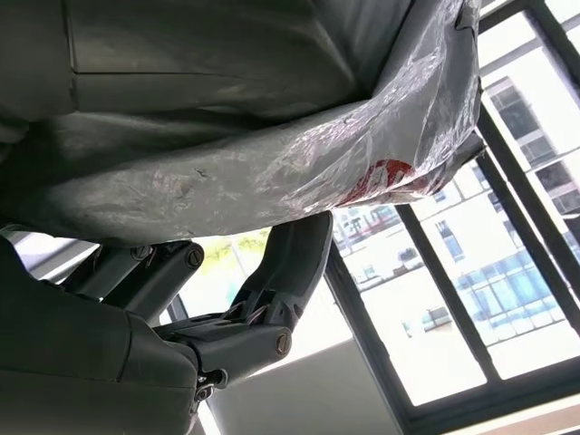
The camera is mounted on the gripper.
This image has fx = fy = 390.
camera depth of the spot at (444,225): 99.9 in
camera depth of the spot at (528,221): 94.7 in
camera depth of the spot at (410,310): 97.8 in
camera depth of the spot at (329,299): 100.4 in
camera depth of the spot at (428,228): 100.7 in
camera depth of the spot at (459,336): 93.9 in
